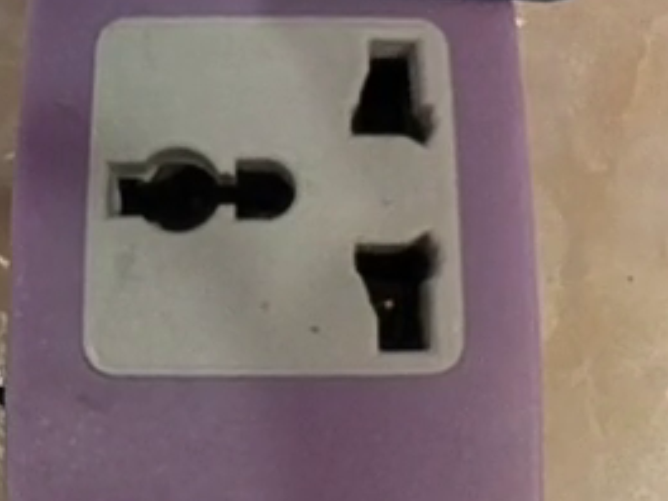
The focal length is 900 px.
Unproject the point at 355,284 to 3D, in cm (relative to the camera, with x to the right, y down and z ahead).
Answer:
(0.2, 0.3, 7.7)

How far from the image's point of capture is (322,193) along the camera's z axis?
0.08m

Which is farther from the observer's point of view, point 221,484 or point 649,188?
point 649,188

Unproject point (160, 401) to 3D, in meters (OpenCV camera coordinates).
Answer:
(-0.014, 0.013, 0.074)

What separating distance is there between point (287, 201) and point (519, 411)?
1.10 inches

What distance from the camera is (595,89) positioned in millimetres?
117

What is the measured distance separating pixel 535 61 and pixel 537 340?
0.168ft

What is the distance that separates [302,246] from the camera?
0.08 m

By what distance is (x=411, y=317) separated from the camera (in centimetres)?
7.9

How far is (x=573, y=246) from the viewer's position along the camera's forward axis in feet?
0.37

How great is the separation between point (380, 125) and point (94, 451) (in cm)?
3.9

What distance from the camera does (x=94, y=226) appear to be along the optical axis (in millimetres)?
75

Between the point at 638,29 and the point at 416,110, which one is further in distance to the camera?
the point at 638,29

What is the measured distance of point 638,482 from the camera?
0.11m

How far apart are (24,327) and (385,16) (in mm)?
43

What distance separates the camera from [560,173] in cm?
11.5

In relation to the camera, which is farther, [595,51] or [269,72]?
[595,51]

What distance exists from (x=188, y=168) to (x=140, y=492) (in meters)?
0.03

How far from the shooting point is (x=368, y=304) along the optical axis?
0.254 feet

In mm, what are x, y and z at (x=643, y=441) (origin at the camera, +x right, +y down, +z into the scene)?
(40, 25, 109)
